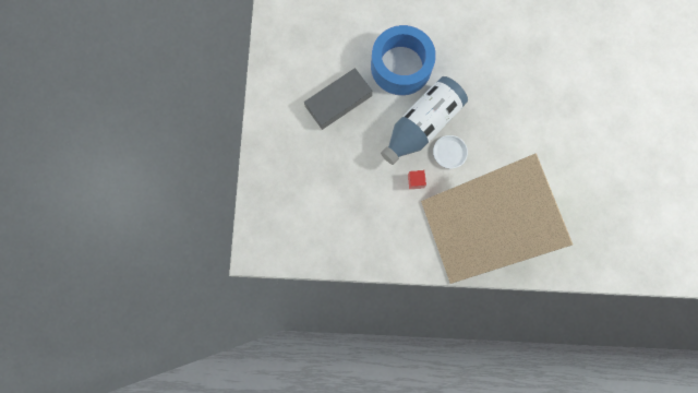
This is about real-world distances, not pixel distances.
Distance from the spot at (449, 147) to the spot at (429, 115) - 84 millimeters
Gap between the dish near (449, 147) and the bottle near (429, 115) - 13 millimeters
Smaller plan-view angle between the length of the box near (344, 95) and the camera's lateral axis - 35°
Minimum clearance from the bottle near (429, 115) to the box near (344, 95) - 70 millimeters
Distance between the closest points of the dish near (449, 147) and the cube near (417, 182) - 30 millimeters
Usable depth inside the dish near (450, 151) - 7 millimeters
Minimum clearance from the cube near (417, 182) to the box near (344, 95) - 151 millimeters
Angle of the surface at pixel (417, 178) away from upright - 90°
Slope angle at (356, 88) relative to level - 0°
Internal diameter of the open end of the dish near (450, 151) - 56 millimeters
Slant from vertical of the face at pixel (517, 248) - 55°
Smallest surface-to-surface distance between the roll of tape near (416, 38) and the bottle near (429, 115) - 16 millimeters
